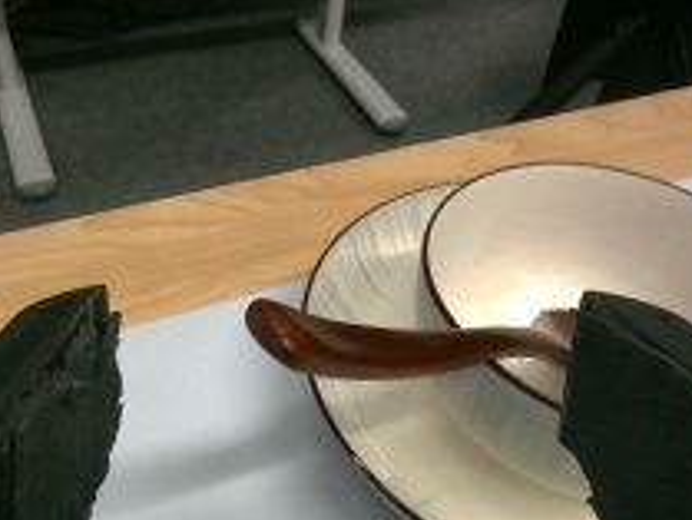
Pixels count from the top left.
For this image, determine the depth of the surface at <223, 498>.
Options: 11.0 centimetres | 22.1 centimetres | 5.5 centimetres
22.1 centimetres
How much distance separates the camera from the surface at <293, 38>?
Options: 188.6 centimetres | 1408.0 centimetres | 368.6 centimetres | 720.4 centimetres
188.6 centimetres
What depth does the camera see the surface at <369, 84> at?
Options: 353.3 centimetres | 749.0 centimetres | 166.6 centimetres
166.6 centimetres
